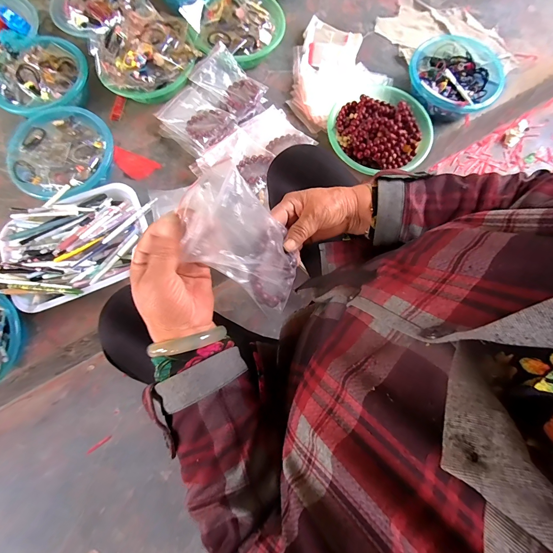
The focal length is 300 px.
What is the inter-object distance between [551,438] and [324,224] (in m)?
0.26

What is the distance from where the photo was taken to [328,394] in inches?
8.55

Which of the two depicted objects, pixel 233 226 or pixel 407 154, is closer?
pixel 233 226

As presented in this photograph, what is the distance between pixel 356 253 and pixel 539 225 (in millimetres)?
236

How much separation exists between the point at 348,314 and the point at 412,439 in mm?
109

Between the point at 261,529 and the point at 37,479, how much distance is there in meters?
0.78

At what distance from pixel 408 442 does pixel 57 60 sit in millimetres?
1002

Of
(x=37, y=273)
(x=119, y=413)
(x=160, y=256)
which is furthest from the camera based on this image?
(x=119, y=413)

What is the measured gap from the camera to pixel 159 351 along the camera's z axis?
0.27 metres

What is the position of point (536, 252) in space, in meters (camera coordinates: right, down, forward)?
(0.155, -0.015, 0.177)

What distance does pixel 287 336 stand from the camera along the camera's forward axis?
14.77 inches

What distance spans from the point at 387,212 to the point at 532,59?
0.93m

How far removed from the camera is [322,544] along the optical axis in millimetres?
165

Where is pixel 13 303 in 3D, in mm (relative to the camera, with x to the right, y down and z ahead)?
(-514, 52, 577)

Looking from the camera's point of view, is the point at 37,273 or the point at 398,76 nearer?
the point at 37,273

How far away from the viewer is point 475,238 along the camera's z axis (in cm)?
22.1

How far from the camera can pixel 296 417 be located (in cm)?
23.4

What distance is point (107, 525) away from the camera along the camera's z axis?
2.305ft

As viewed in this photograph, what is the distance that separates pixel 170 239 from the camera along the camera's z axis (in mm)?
250

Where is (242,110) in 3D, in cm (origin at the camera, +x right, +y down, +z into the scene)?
(-8.2, -39.9, 71.3)

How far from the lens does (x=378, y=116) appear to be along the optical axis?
69.2 centimetres

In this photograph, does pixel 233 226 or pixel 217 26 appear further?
pixel 217 26

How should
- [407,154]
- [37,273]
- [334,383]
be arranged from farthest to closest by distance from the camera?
[407,154] → [37,273] → [334,383]
